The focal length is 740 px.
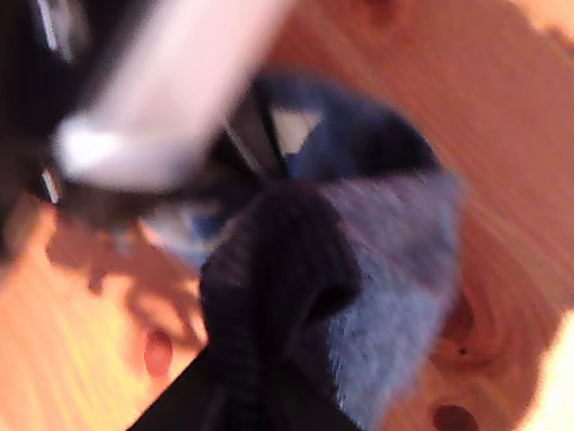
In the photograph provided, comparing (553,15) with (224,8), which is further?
(553,15)

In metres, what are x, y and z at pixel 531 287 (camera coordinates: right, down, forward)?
(0.076, 0.022, 0.238)

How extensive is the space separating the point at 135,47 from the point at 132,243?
0.177 metres

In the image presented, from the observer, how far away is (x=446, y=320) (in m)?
0.243

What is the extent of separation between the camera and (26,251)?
27.3 centimetres

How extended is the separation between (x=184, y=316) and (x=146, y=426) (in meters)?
0.166

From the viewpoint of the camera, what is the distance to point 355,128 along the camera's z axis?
232mm

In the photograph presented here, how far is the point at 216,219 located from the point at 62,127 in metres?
0.125

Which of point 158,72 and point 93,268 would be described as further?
point 93,268

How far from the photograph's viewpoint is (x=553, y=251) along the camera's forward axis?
237 mm

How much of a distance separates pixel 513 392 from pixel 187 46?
0.603 ft

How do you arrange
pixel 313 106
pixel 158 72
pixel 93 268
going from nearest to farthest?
pixel 158 72 < pixel 313 106 < pixel 93 268

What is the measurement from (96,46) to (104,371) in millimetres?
192

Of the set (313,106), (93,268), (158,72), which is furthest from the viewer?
(93,268)

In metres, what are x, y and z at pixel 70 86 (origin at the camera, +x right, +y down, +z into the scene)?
(-0.029, -0.018, 0.098)

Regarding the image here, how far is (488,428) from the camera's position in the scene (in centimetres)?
24.0

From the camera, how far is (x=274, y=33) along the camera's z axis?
25.6cm

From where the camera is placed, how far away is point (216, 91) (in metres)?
0.099

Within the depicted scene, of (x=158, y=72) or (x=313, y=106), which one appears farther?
(x=313, y=106)

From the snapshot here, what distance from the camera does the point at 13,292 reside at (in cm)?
27.4

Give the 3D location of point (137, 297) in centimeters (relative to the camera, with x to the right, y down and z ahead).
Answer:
(-5.4, 3.0, 26.4)

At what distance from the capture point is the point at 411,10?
24.6 centimetres

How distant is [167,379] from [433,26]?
0.151 metres
